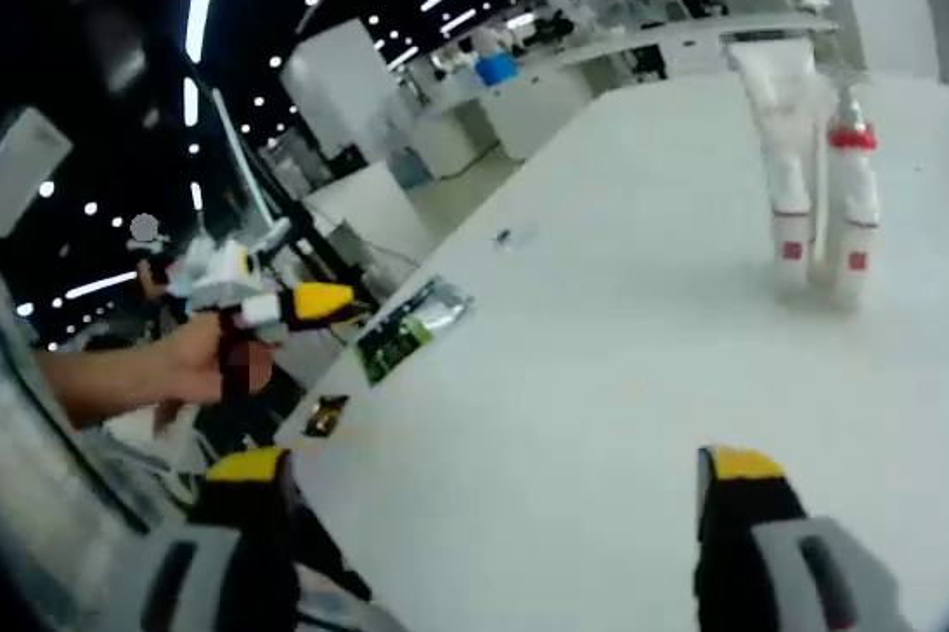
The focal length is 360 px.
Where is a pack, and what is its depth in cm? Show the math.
Pixel: (402, 328)
Edges: (363, 366), (457, 289)
Apparent span = √((457 - 363)² + (366 - 289)²) = 122 px
True span ≈ 15.2 cm
Distance = focal length · true span / apparent span = 360 · 15.2 / 122 = 44.9 cm
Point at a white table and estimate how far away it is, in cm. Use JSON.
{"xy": [601, 366], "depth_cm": 26.5}
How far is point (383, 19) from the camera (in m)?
3.897
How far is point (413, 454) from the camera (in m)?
0.282
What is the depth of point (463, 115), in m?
3.346
